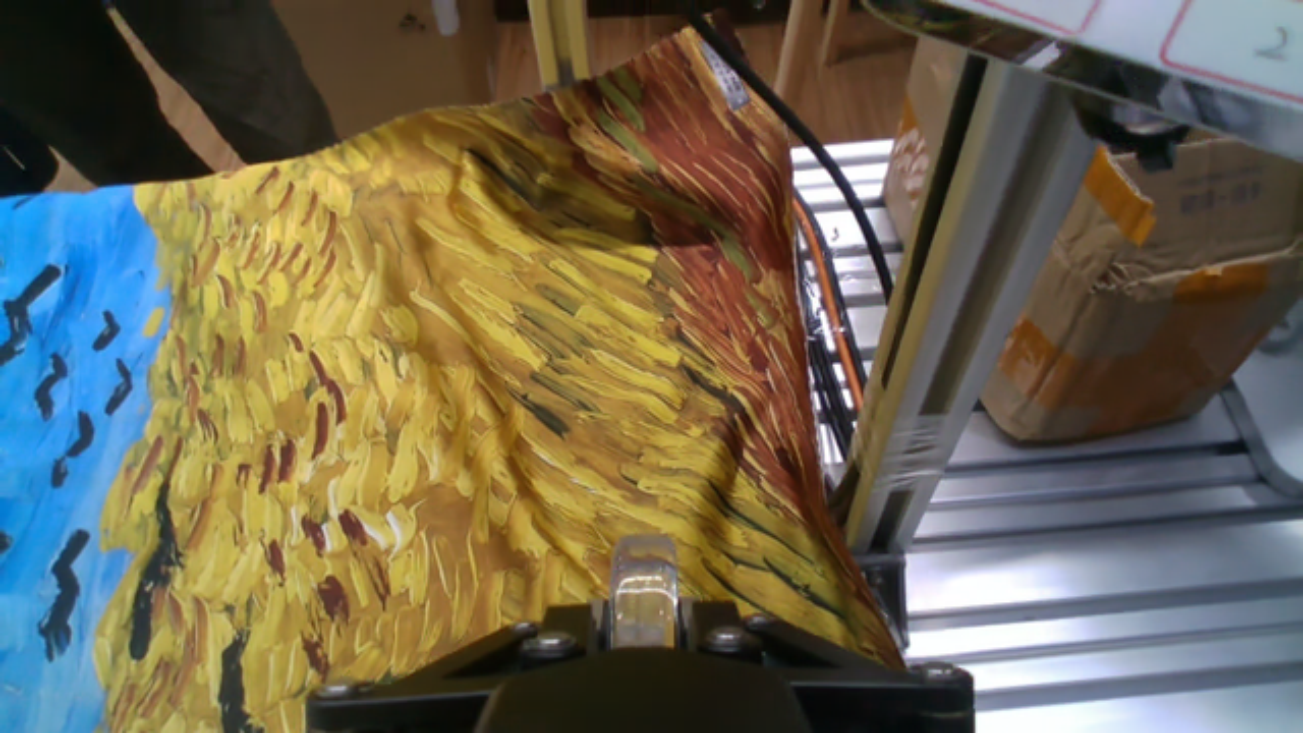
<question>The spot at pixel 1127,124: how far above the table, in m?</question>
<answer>0.339</answer>
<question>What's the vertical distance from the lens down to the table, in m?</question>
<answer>0.458</answer>
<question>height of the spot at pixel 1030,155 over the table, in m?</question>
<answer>0.298</answer>
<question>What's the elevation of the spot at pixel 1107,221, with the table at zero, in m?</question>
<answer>0.171</answer>
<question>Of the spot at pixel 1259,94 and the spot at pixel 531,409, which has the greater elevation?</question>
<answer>spot at pixel 1259,94</answer>
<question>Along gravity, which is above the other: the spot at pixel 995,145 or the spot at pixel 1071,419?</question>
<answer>spot at pixel 995,145</answer>
